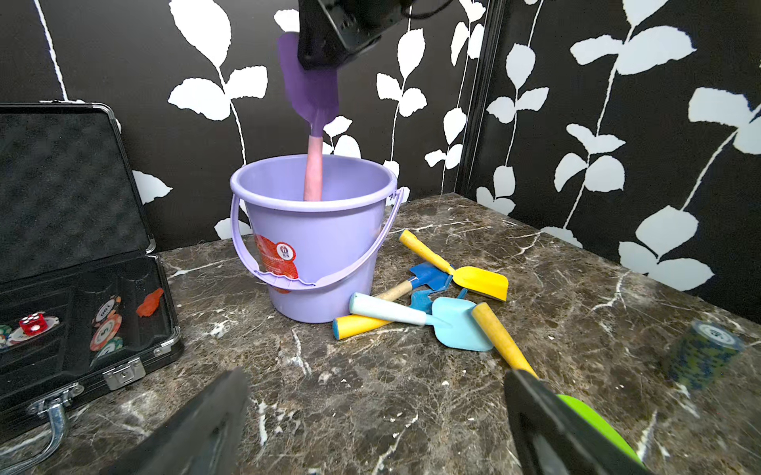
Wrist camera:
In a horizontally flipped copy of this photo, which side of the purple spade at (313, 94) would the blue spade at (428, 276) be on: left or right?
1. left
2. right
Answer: 1
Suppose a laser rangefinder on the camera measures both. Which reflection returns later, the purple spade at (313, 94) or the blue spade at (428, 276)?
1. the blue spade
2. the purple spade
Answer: 1
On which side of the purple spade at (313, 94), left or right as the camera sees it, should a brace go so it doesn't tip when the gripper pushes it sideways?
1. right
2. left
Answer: 2
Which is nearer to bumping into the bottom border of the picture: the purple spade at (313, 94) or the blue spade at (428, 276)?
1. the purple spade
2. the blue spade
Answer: 2
